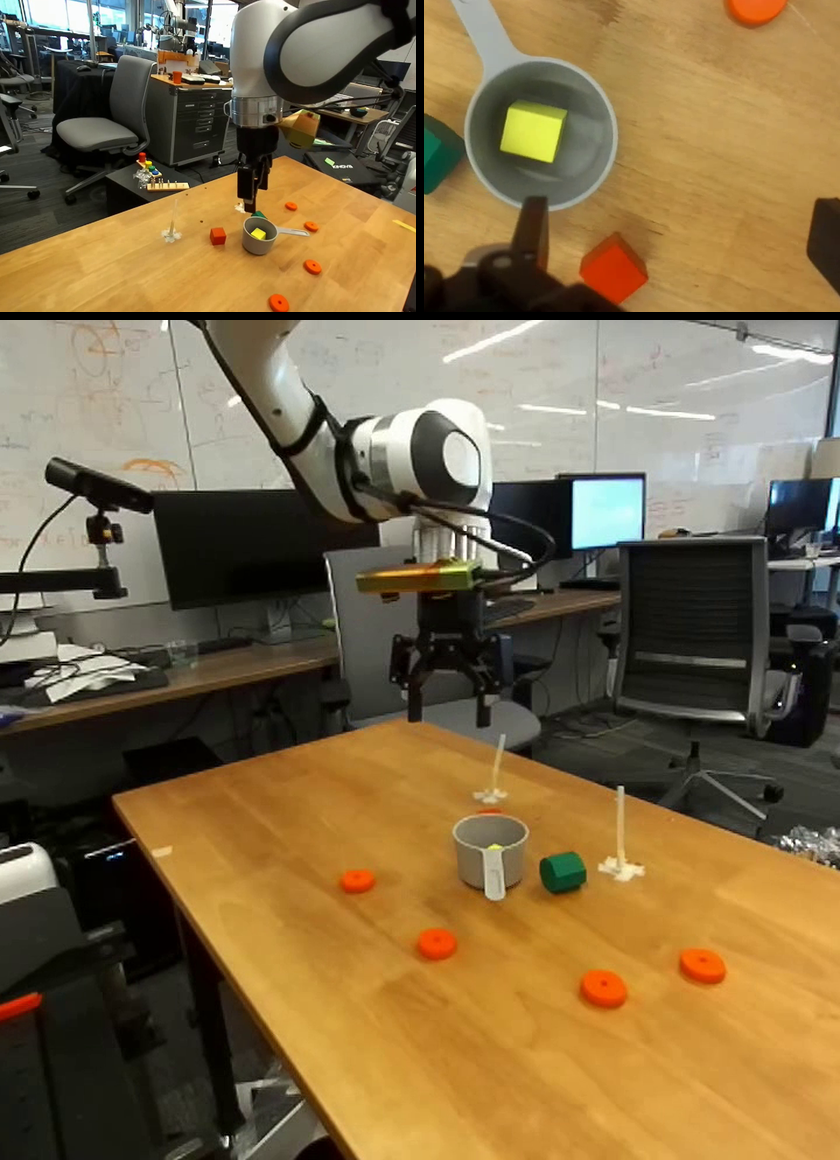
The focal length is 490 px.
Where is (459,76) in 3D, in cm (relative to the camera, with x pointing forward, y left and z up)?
(31.9, 11.5, 5.3)

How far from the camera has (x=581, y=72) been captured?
0.870ft

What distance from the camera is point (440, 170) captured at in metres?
0.30

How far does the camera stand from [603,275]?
0.31m

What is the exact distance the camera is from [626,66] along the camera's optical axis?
1.064 feet

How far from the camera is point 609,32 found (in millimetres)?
321

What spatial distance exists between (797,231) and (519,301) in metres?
0.28

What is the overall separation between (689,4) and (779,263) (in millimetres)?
184

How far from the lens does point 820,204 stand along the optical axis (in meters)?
0.16

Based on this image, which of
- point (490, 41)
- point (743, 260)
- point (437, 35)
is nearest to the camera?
point (490, 41)

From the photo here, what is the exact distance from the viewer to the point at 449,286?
0.360 feet

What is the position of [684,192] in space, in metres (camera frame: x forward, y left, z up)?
(0.337, -0.035, -0.025)

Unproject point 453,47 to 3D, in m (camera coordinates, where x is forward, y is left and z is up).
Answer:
(0.316, 0.119, 0.072)

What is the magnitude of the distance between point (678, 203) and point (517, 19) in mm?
163

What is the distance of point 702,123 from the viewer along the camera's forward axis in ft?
1.09

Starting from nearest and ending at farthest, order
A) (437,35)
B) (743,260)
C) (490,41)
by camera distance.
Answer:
1. (490,41)
2. (437,35)
3. (743,260)

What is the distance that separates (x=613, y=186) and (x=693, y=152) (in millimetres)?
59

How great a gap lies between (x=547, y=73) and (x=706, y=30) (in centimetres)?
10.7

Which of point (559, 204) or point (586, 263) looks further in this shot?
point (586, 263)

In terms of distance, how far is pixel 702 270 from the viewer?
34.5cm

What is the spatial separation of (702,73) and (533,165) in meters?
0.13

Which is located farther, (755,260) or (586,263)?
(755,260)

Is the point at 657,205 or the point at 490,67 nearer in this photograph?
the point at 490,67
